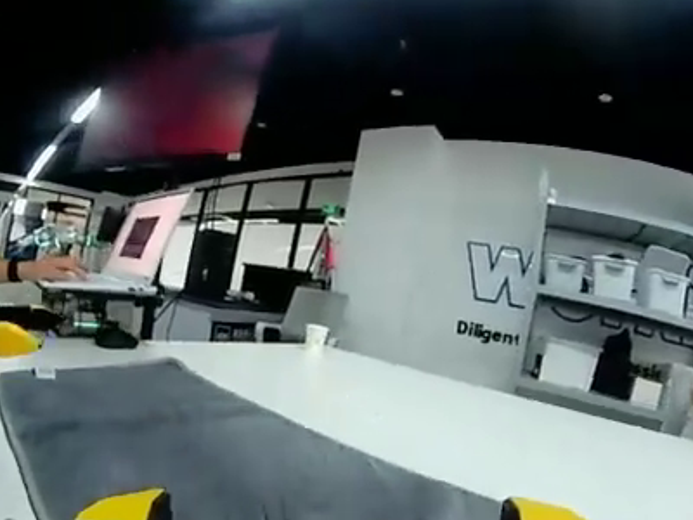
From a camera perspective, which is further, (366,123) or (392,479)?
(366,123)

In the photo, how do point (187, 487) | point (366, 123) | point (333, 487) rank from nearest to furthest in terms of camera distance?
point (187, 487), point (333, 487), point (366, 123)

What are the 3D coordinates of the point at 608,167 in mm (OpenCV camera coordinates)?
(2434, -999, 2696)

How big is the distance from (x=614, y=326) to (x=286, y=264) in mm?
3883

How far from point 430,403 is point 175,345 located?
611 mm

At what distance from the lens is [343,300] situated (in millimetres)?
3182

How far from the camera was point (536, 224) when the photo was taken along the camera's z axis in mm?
3023

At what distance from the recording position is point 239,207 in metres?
5.391

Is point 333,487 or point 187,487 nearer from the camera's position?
point 187,487

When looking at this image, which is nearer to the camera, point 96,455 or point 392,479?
point 96,455

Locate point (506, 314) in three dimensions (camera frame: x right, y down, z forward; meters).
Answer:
(1.425, 0.432, 2.992)

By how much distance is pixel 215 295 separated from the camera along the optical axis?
3.072m

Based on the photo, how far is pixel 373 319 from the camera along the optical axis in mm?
3284

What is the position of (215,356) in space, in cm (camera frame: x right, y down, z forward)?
(-30.0, 21.4, 77.6)

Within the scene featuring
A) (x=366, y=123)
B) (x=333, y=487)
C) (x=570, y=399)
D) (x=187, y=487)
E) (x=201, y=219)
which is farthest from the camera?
(x=201, y=219)

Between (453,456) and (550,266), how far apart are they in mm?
2403

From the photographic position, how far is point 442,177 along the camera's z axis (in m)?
3.408

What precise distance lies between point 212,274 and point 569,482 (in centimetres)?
310.8

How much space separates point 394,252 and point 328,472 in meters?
3.138

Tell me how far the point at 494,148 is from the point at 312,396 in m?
3.417

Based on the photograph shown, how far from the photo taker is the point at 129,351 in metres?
0.631

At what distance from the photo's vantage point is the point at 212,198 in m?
5.688

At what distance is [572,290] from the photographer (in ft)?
6.862
